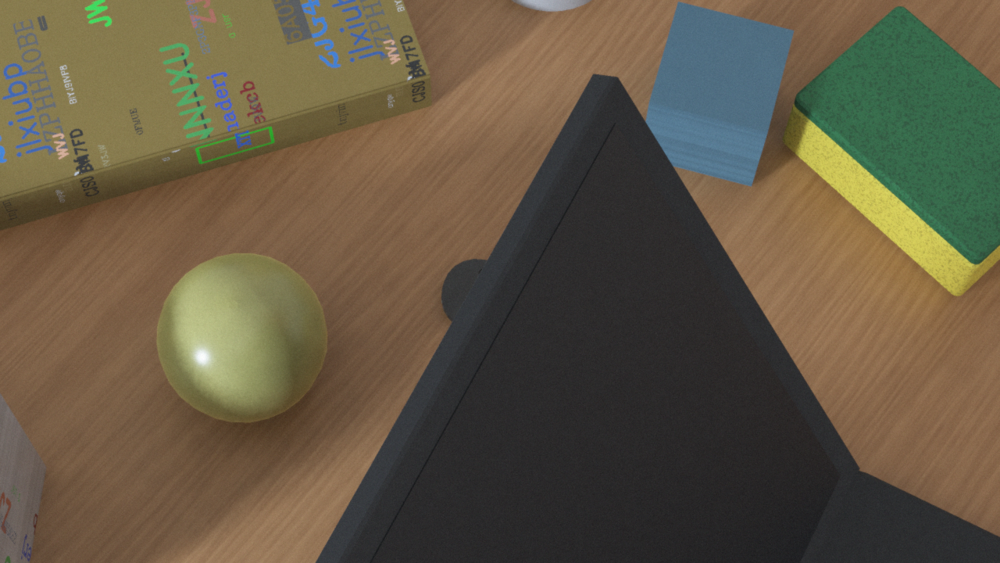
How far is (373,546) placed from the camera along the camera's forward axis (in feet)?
1.55

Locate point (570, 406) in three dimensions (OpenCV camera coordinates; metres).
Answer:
(0.019, 0.033, 0.527)

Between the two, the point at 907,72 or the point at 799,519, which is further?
the point at 907,72

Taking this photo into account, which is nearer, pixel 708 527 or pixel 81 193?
pixel 708 527

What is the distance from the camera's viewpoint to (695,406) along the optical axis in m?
0.58

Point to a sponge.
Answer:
[909, 145]

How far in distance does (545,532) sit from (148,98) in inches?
10.28

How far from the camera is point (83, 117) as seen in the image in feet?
2.31

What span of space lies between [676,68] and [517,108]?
6.9cm

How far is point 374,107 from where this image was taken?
71.9 cm

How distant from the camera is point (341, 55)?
0.71 metres

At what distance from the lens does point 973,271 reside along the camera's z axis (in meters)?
0.68

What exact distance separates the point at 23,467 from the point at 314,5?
0.20m

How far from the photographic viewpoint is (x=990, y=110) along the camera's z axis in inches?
27.39

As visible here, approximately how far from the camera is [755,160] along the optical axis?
0.70 m

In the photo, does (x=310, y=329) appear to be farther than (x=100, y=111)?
No

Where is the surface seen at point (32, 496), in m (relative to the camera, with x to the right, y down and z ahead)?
(-0.155, 0.071, 0.657)

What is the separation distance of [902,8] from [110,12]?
28.7cm
